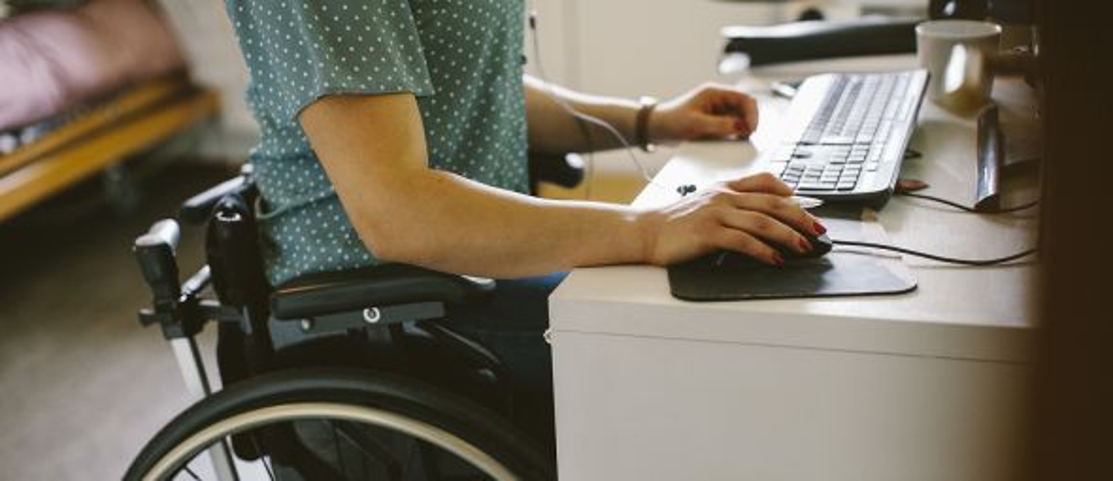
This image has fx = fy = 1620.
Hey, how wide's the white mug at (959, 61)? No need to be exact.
Width-wise, the white mug at (959, 61) comes in at 9 cm.
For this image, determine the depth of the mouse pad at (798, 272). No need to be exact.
Seen from the camera, the mouse pad at (798, 272) lies at a depth of 143 cm.
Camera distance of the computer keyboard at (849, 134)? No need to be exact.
Along the camera's viewing axis, the computer keyboard at (849, 134) is 172 cm out.
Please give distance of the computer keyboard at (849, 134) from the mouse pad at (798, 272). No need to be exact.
The mouse pad at (798, 272) lies at a distance from the computer keyboard at (849, 134) of about 34 cm.
